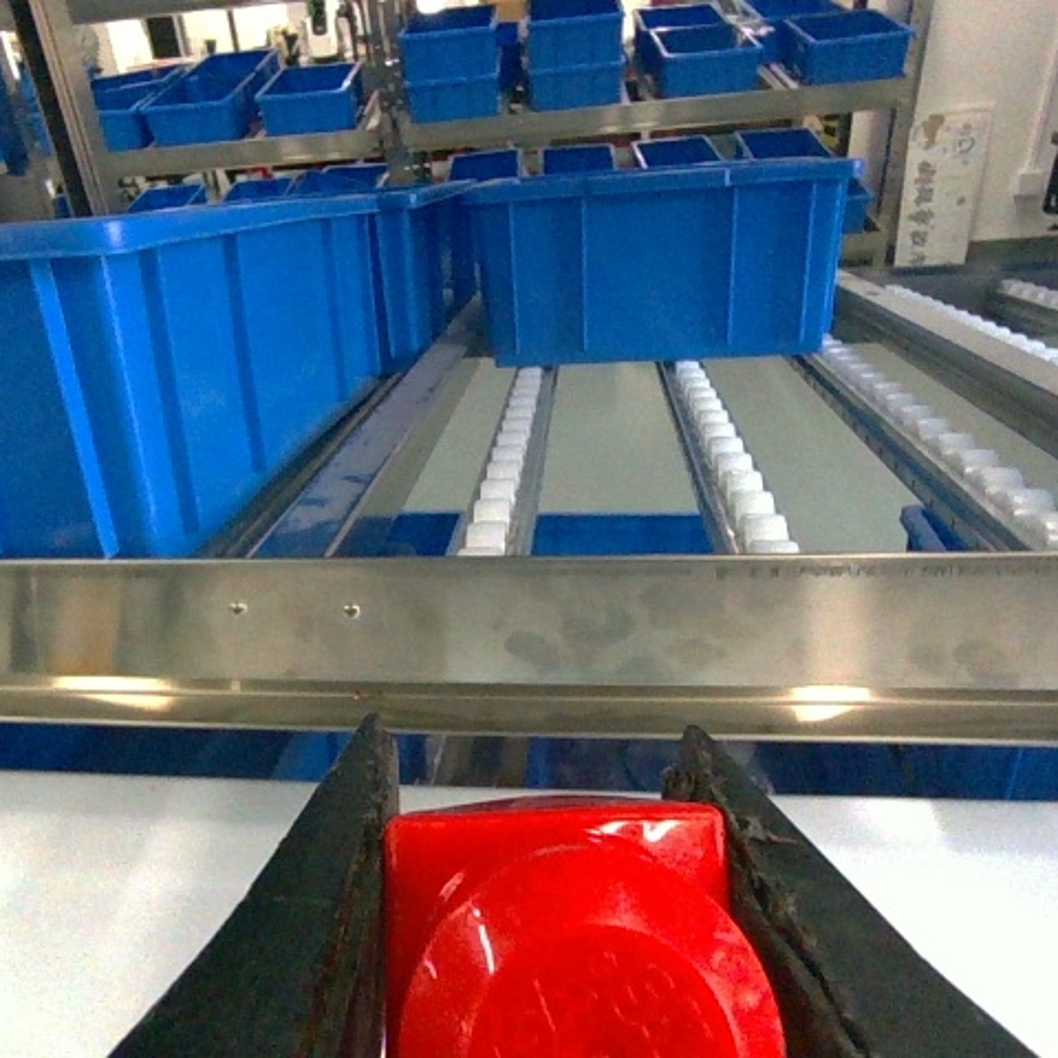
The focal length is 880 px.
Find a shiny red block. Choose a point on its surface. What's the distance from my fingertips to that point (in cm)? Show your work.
Where the fingertips would meet: at (533, 747), depth ~ 10.1 cm
Shiny red block: at (560, 926), depth ~ 6.7 cm
Forward = object depth - fingertip depth = 6.7 - 10.1 = -3.4 cm
Right of the fingertips ~ -0.1 cm
Down from the fingertips ~ 0.6 cm
Straight-line distance = sqrt(forward**2 + right**2 + down**2) = sqrt((-3.4)**2 + (-0.1)**2 + 0.6**2) = 3.5 cm
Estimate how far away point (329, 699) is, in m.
0.440
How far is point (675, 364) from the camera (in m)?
0.834
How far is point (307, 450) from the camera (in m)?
0.642
